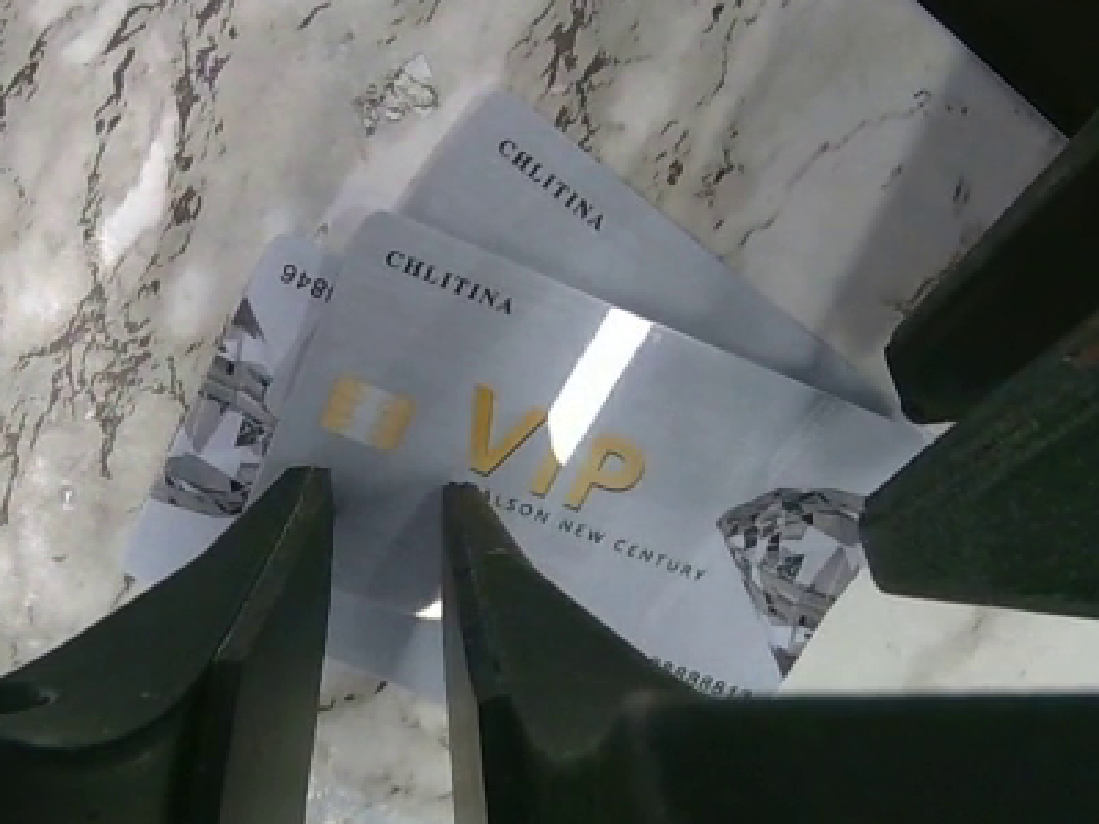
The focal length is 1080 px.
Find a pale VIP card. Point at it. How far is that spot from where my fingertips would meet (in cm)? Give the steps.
Where the fingertips would meet: pixel (376, 510), depth ≈ 14.9 cm
Pale VIP card: pixel (681, 483), depth ≈ 15.7 cm
Forward = object depth − fingertip depth = 15.7 − 14.9 = 0.8 cm
Right of the fingertips ≈ 4.4 cm
Down from the fingertips ≈ -0.3 cm
Distance = √(forward² + right² + down²) = √(0.8² + 4.4² + (-0.3)²) = 4.5 cm
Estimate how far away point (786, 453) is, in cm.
15.9
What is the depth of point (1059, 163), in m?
0.120
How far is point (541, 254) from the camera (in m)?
0.150
